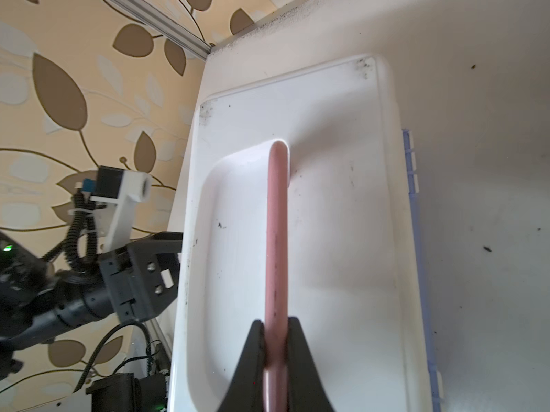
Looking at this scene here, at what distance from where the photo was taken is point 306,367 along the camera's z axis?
6.3 centimetres

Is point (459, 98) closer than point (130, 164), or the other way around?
point (459, 98)

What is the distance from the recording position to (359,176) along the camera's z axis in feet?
0.36

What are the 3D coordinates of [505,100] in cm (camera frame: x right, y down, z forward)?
(18.8, -8.1, 18.7)

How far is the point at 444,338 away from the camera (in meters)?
0.19

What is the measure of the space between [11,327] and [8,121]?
500 millimetres

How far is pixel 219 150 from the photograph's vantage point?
0.15m

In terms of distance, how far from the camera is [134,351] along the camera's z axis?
27.20 inches

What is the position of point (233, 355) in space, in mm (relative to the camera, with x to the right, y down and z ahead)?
(-23, 75, 126)

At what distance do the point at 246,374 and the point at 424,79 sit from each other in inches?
11.20

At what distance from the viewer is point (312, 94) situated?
12.9 centimetres

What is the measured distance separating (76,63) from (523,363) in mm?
850

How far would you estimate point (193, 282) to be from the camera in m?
0.14

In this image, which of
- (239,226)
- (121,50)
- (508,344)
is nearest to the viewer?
(239,226)

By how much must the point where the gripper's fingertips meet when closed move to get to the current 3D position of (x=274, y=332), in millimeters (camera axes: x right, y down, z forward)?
(1, -9, -18)

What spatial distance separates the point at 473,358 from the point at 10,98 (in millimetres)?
838

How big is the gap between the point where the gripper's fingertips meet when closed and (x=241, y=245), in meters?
0.05

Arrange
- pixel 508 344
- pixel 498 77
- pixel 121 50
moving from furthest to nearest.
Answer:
pixel 121 50 → pixel 498 77 → pixel 508 344

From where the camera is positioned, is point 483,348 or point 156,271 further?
point 156,271

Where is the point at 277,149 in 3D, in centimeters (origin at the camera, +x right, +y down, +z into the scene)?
(0.1, -2.2, 9.3)

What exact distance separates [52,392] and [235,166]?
909mm

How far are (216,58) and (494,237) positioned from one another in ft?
2.19

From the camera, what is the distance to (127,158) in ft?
2.12

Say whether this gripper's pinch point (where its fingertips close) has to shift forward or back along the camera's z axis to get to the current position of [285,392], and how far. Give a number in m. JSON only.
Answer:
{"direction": "back", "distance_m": 0.034}

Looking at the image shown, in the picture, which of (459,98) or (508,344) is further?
(459,98)

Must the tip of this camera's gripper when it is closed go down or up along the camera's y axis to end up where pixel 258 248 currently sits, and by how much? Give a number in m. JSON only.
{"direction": "up", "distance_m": 0.026}

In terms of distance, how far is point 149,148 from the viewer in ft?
2.25
